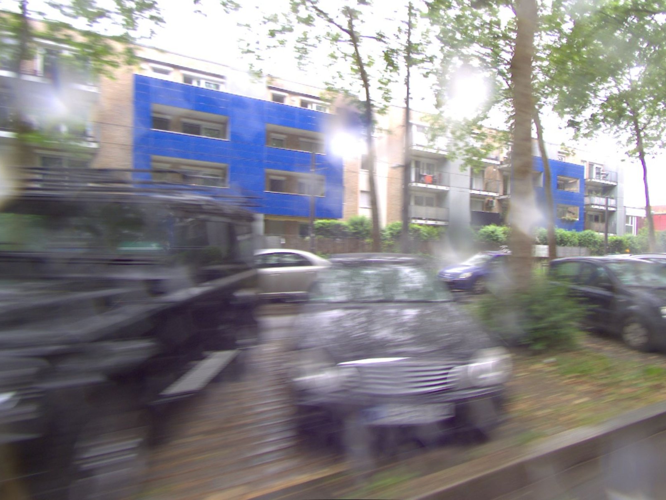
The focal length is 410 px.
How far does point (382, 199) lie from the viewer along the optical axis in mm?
33235

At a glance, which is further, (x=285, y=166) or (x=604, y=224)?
(x=604, y=224)

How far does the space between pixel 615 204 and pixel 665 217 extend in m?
14.6

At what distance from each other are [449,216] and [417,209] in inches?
129

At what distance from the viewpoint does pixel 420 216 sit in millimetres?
32145

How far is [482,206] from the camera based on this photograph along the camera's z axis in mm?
37297

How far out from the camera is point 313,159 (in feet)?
90.3

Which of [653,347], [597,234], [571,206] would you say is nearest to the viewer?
[653,347]

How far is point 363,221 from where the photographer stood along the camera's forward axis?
85.9ft

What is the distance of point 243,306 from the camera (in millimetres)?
5065

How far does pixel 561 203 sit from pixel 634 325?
39.2 m

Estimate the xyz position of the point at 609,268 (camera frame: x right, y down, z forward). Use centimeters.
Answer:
(503, 33, 720)

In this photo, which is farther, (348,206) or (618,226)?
(618,226)

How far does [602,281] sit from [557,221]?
123 ft

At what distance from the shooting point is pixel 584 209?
44.8 m

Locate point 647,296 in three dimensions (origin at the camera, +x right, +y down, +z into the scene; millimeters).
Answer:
(5002, 718, 6281)

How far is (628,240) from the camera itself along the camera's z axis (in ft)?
132

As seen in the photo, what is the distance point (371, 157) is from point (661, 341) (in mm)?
9826

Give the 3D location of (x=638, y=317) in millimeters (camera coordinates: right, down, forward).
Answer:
(4922, 1043, 6353)

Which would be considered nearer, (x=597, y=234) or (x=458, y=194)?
(x=458, y=194)

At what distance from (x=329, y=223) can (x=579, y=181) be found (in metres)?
31.2

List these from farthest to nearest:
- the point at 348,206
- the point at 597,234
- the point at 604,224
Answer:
the point at 604,224
the point at 597,234
the point at 348,206

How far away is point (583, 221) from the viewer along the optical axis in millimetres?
43208
